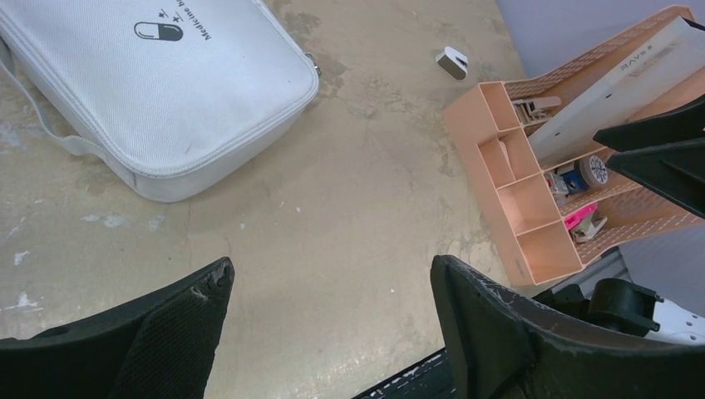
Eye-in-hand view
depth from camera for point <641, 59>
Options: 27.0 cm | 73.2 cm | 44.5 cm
44.5 cm
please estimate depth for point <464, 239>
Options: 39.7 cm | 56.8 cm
56.8 cm
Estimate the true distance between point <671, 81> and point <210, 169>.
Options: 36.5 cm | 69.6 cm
69.6 cm
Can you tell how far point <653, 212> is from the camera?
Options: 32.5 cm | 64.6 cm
64.6 cm
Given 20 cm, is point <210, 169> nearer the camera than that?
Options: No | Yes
No
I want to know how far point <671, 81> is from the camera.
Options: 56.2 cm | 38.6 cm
56.2 cm
